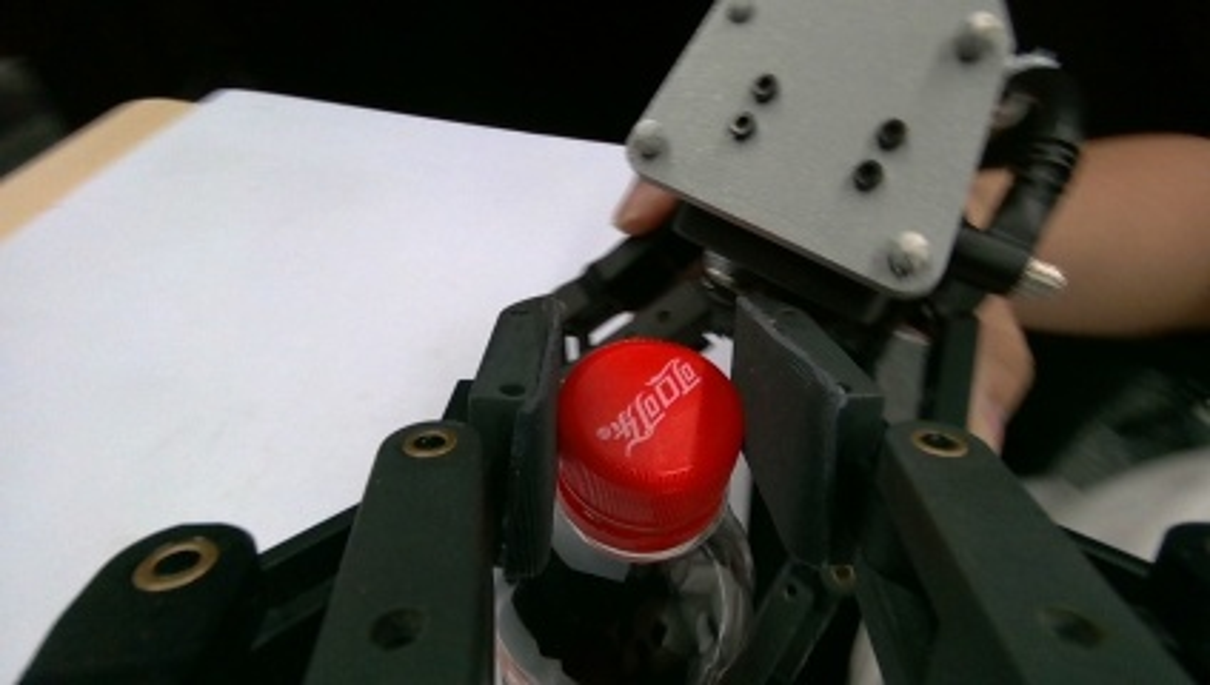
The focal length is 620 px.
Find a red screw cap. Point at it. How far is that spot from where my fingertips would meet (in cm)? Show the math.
Where the fingertips would meet: at (660, 353), depth ≈ 11.2 cm
Red screw cap: at (649, 435), depth ≈ 10.4 cm
Forward = object depth − fingertip depth = 10.4 − 11.2 = -0.8 cm
Right of the fingertips ≈ -0.3 cm
Down from the fingertips ≈ 1.4 cm
Total distance = √(forward² + right² + down²) = √((-0.8)² + (-0.3)² + 1.4²) = 1.6 cm
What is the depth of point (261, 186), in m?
0.45
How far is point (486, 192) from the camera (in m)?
0.47
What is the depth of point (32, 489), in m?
0.29
